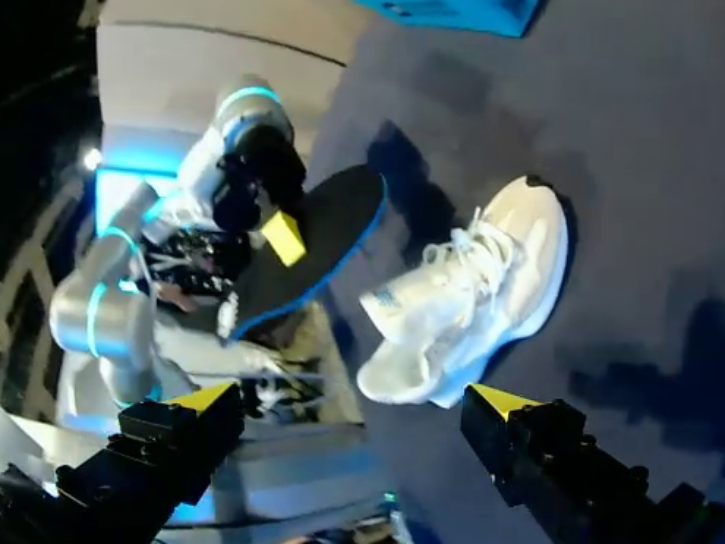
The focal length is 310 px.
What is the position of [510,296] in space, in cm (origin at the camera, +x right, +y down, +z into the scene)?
(13.2, 2.2, 25.3)

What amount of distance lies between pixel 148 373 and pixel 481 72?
0.775 meters

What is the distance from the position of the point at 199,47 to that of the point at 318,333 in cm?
223.3

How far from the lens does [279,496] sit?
1.859ft

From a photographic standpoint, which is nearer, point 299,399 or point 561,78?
point 561,78

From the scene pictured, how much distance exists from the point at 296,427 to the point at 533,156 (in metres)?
0.880

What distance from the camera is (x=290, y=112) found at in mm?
1627

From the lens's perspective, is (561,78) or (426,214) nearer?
(561,78)

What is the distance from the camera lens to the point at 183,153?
1.663 m

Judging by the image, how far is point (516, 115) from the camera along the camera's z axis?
307mm

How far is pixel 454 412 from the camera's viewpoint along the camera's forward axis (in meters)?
0.352

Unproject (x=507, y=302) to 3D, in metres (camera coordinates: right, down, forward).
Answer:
(0.131, 0.027, 0.255)

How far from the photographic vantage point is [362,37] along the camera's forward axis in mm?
688

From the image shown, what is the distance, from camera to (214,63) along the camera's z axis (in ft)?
3.874

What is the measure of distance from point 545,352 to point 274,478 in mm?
645

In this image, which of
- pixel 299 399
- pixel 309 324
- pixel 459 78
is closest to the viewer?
pixel 459 78

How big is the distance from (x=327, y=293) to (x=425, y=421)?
15.13 inches

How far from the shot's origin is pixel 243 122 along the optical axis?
30.8 cm

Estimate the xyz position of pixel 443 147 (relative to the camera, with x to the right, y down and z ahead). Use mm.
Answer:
(120, -184, 419)

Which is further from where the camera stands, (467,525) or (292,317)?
(292,317)

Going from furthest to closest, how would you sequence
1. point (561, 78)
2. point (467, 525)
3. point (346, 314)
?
point (346, 314) → point (467, 525) → point (561, 78)

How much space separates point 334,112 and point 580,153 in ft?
2.321

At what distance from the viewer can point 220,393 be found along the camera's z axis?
88mm
